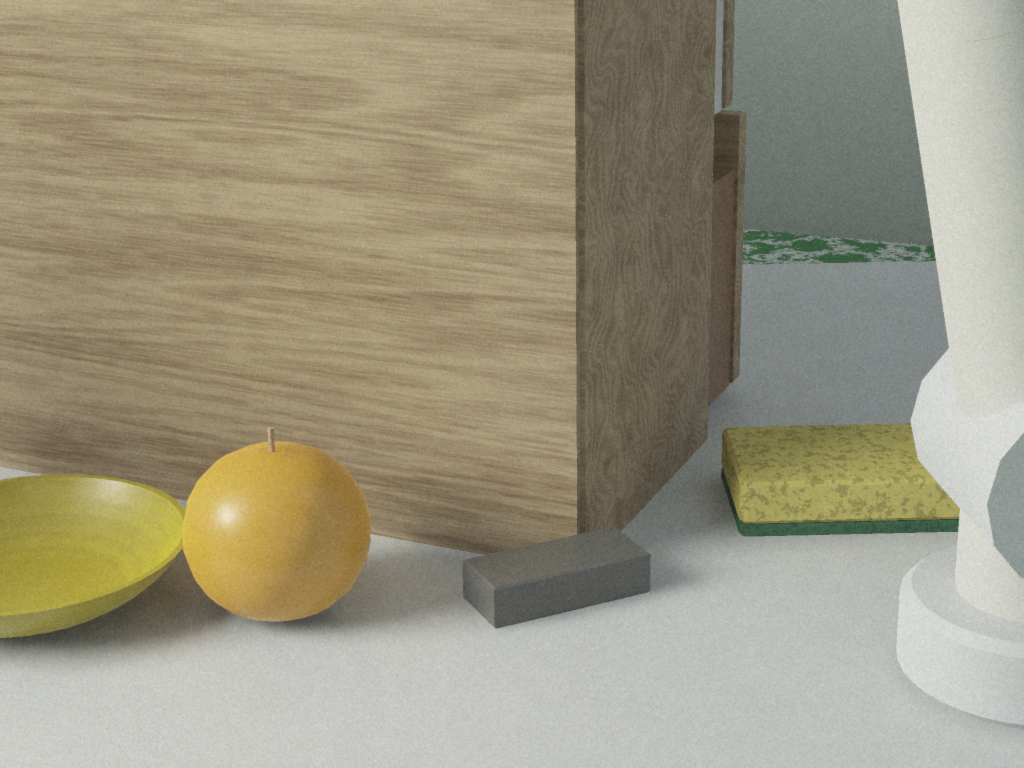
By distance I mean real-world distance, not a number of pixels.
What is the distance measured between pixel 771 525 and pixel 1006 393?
0.202 meters

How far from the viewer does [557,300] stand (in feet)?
2.540

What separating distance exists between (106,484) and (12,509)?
4.4 centimetres

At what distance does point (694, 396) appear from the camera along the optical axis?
927mm

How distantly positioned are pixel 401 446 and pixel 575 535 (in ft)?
0.295

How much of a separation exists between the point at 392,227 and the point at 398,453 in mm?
105

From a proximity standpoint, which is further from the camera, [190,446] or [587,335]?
[190,446]

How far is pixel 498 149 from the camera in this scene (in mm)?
763

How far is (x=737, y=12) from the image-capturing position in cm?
379.6

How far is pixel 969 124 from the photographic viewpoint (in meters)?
0.622

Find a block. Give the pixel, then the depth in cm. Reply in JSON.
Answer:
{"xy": [555, 576], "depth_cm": 76.8}

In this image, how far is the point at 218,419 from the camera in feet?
2.851

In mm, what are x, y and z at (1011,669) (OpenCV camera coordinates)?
(181, 104, 673)

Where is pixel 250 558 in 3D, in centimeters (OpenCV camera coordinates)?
(-10.4, 6.9, 73.5)

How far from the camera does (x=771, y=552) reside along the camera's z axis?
2.718 ft

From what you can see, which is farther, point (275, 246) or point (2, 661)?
point (275, 246)

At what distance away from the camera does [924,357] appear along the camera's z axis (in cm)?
106.9

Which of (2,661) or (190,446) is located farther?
(190,446)
